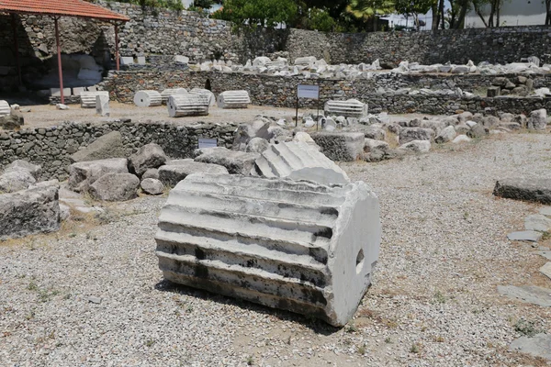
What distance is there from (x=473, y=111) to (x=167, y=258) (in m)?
15.4

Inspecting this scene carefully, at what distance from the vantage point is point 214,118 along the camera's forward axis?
17.0 metres

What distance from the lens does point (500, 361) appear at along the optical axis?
3865mm

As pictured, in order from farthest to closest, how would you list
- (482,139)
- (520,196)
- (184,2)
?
(184,2) > (482,139) > (520,196)

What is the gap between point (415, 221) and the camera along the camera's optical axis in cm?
714

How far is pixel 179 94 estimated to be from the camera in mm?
18531

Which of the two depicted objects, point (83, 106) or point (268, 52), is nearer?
point (83, 106)

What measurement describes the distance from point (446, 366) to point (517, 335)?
81 cm

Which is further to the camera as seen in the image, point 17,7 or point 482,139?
point 17,7

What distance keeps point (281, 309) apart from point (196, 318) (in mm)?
721

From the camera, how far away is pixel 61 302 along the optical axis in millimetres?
4824

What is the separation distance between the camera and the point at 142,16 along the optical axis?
25.5m

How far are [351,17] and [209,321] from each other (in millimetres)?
32490

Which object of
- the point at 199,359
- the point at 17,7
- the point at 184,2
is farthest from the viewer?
the point at 184,2

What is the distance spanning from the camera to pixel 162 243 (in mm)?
4926

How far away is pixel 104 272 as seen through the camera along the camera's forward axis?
5551 mm

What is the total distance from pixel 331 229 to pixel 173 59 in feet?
74.7

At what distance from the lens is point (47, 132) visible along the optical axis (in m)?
13.7

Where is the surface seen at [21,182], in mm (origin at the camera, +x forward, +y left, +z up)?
(9195, 4428, 24)

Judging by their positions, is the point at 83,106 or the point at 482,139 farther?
the point at 83,106

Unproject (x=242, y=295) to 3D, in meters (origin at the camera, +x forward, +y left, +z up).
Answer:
(4.66, 0.29, -0.99)

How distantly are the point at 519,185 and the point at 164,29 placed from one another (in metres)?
21.7

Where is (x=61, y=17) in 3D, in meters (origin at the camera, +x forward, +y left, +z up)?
(23.50, 9.51, 7.39)
